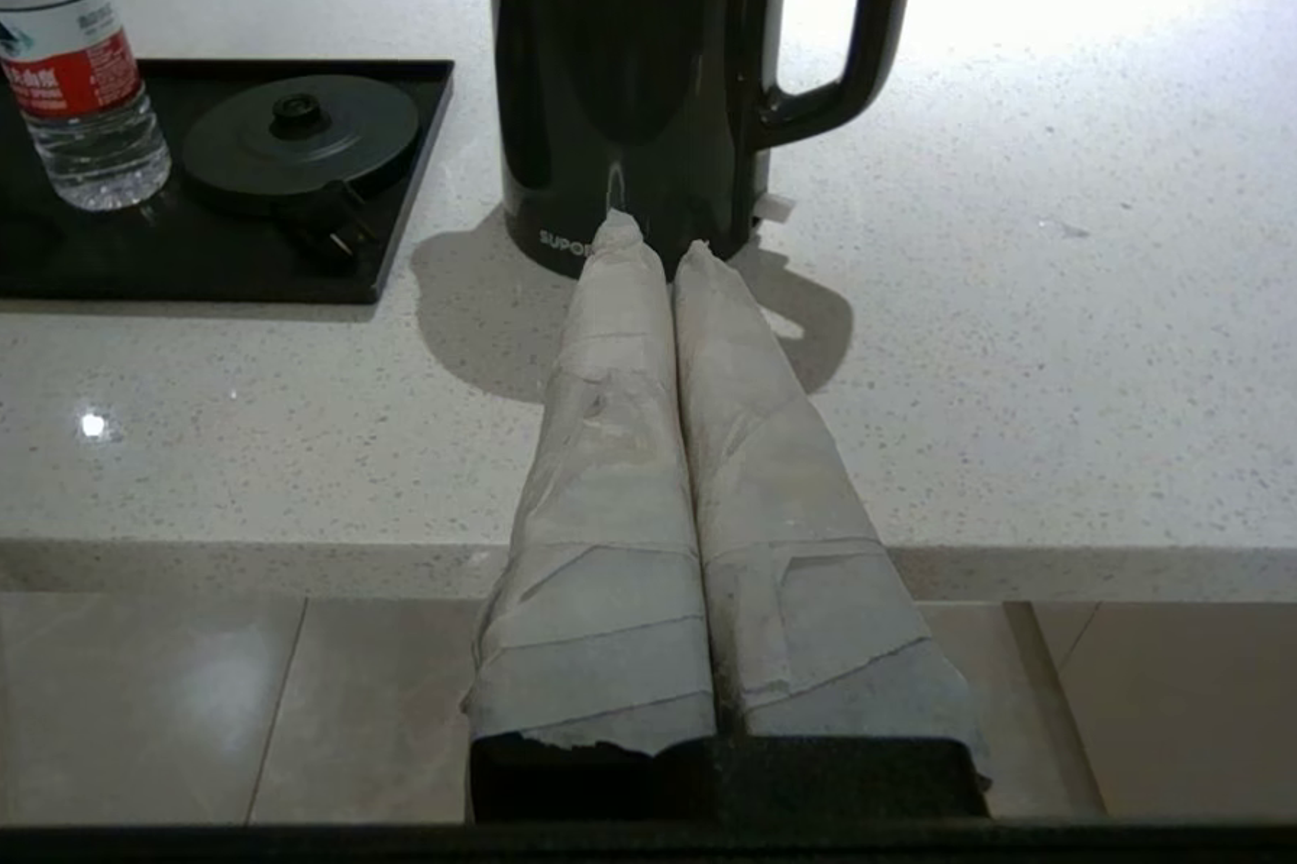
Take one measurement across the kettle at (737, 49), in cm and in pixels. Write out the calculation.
Real span ≈ 17.1 cm
Endpoints: (495, 49), (893, 49)
Apparent span = 893 - 495 = 398 px
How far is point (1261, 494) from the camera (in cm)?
36.4
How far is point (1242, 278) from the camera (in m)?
0.46
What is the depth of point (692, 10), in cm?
37.6
